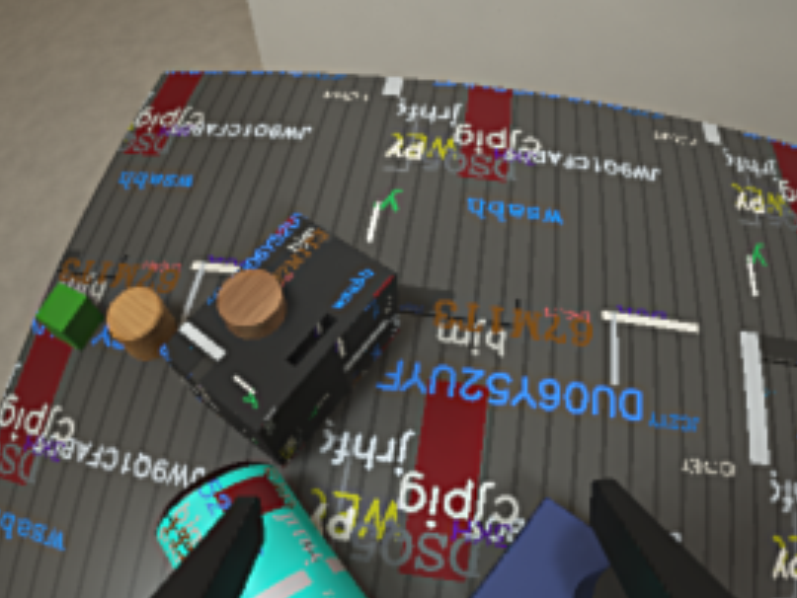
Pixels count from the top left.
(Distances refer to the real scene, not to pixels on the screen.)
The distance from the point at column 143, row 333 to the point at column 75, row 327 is 45 mm.
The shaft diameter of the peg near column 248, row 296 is 25 mm.
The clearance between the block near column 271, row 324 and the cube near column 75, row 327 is 71 mm.
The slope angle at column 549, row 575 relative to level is 0°.
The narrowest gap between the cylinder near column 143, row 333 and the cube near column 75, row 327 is 17 mm.
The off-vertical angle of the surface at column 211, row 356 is 90°.
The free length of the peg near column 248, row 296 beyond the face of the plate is 11 mm.
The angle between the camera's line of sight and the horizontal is 59°.
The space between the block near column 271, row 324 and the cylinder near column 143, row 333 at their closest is 29 mm.
